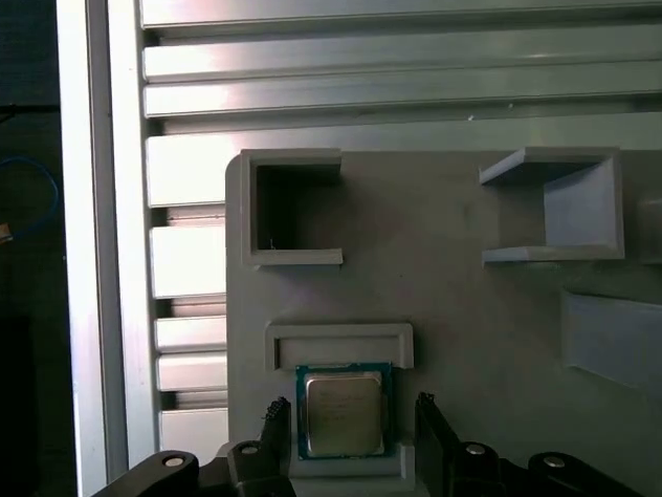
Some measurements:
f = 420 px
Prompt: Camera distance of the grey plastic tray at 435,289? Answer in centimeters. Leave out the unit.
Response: 17.4

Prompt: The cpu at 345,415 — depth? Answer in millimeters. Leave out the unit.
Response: 158

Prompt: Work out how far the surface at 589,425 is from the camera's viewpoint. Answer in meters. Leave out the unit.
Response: 0.174

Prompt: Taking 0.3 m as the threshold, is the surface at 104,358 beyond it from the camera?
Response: no

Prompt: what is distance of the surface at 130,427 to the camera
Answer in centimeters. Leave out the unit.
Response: 17.8

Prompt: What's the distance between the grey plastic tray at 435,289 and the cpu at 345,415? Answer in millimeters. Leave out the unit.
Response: 63

